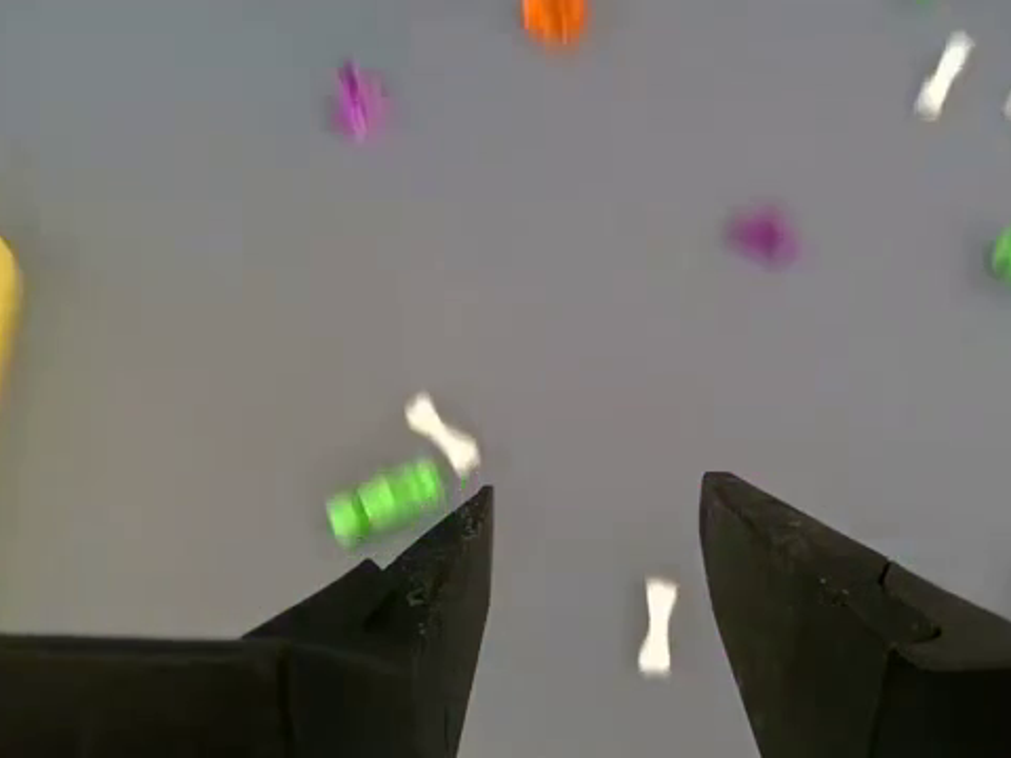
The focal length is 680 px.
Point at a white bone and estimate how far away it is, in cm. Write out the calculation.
Position in the image: (658, 624)
Opposite edges: (652, 677), (661, 576)
Apparent span = √((661 − 652)² + (677 − 576)²) = 101 px
Physical span ≈ 2.9 cm
Depth = focal length × physical span ÷ apparent span = 680 × 2.9 ÷ 101 = 19.5 cm
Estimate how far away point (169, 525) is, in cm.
20.6
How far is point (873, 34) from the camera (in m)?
0.25
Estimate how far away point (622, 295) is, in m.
0.22
